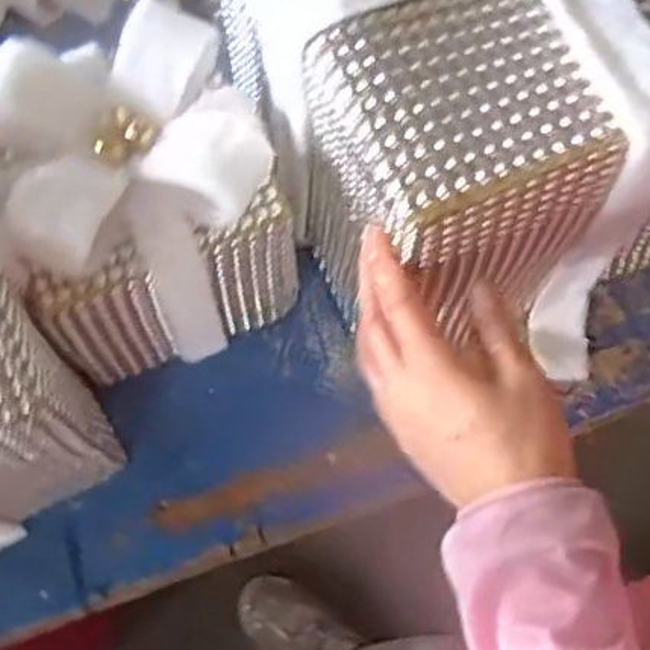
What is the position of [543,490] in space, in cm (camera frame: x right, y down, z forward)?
(9.1, 6.9, 38.4)

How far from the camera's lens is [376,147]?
41.5 cm

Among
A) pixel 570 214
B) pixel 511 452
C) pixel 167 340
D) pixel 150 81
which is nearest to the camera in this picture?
pixel 511 452

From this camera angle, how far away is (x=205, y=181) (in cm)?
48.2

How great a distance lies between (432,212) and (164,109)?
0.188 m

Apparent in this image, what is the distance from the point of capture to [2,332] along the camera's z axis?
0.450m

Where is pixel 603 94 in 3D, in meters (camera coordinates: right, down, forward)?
(0.129, -0.107, 0.421)

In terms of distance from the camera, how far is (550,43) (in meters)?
0.435

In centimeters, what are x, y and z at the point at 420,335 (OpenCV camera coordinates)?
(4.4, 0.5, 42.4)

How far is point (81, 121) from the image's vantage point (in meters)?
0.512

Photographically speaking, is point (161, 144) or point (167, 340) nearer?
point (161, 144)

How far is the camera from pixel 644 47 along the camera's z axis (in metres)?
0.427

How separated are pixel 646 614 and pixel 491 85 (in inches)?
20.88

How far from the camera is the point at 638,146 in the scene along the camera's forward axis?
0.416m

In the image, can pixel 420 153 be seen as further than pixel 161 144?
No

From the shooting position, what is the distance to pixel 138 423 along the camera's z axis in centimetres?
63.7

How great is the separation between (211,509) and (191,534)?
0.021m

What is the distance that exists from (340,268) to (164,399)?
15.5 centimetres

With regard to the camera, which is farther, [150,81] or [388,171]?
[150,81]

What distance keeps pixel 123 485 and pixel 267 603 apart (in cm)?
68.0

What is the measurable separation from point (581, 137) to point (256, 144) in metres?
0.175

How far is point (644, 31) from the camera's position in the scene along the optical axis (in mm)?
432

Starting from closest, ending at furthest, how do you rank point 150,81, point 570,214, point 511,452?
point 511,452 < point 570,214 < point 150,81
